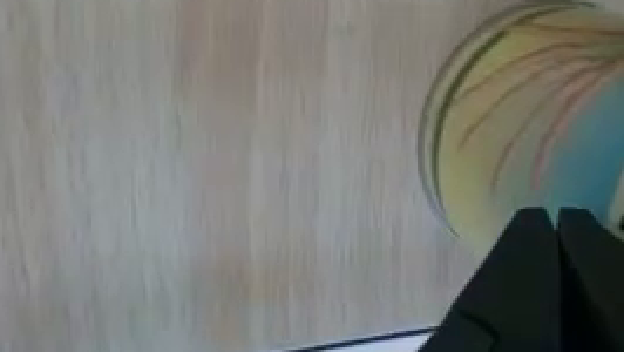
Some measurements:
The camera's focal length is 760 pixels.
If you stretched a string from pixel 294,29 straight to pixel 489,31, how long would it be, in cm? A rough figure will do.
Estimated: 4 centimeters.
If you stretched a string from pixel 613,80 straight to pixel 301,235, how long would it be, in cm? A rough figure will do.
Estimated: 8 centimeters.
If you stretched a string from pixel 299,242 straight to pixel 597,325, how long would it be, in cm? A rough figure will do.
Estimated: 11 centimeters.
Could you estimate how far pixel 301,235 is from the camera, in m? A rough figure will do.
It's about 0.18 meters away.
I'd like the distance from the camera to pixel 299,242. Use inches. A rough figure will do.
Approximately 7 inches.
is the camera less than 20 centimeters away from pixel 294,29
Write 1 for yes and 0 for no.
1
